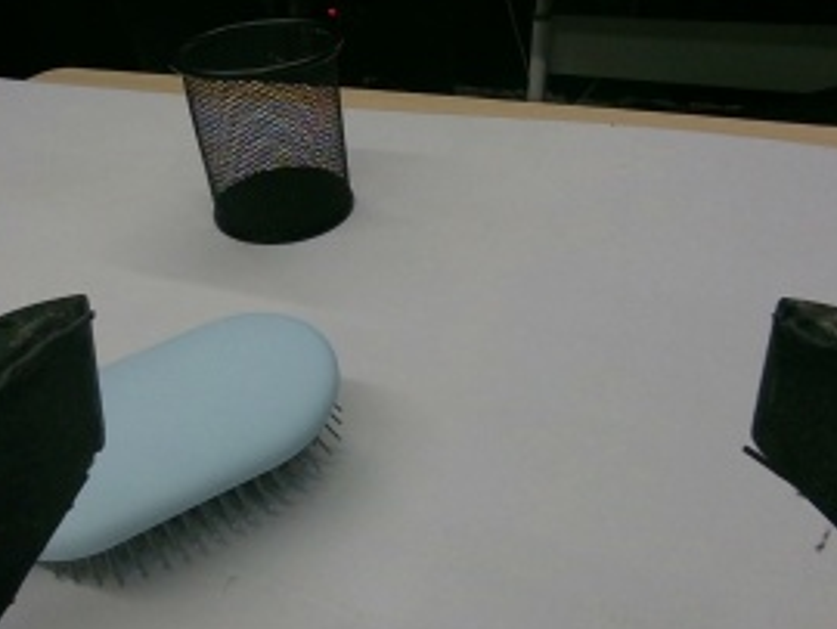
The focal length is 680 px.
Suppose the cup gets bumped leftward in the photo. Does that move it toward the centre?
no

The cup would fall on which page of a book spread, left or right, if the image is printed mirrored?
right

